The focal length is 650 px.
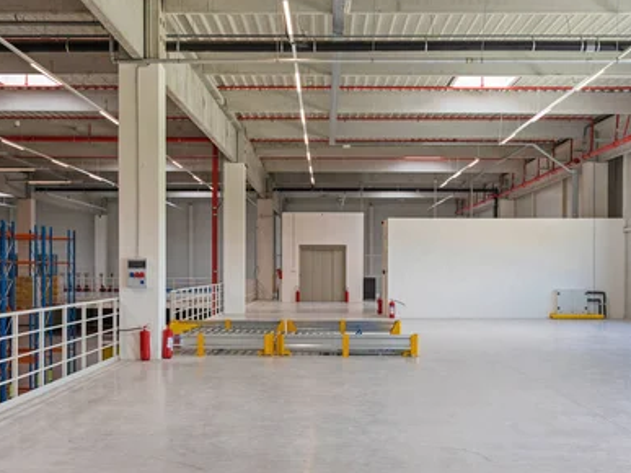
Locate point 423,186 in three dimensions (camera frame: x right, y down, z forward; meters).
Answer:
(5.28, -2.44, 31.73)

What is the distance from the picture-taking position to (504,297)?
2029 centimetres

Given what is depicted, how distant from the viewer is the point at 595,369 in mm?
10123

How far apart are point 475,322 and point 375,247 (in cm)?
1628

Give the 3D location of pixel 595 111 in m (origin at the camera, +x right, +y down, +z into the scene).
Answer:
(7.58, -3.37, 17.48)

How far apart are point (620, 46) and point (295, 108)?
309 inches

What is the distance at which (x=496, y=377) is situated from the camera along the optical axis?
935 centimetres

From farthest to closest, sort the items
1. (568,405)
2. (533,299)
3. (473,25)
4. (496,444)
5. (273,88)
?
(533,299), (273,88), (473,25), (568,405), (496,444)

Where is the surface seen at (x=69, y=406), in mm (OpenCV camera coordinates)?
(-2782, 1925, 7292)

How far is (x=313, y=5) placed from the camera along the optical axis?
10.8 meters

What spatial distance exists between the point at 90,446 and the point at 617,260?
18.2 m

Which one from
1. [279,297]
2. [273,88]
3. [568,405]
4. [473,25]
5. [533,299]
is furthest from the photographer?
[279,297]

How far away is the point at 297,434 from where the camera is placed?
6110mm

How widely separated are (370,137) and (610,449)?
1567cm

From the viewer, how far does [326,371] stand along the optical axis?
32.4ft

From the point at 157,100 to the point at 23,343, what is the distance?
506 inches

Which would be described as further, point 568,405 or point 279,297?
point 279,297

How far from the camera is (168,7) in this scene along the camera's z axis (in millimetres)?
10934

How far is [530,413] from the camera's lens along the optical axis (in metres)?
7.08

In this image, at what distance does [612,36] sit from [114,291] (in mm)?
26118

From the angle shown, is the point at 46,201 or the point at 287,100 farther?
the point at 46,201

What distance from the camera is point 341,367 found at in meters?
10.2

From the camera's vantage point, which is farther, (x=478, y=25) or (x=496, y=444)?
(x=478, y=25)
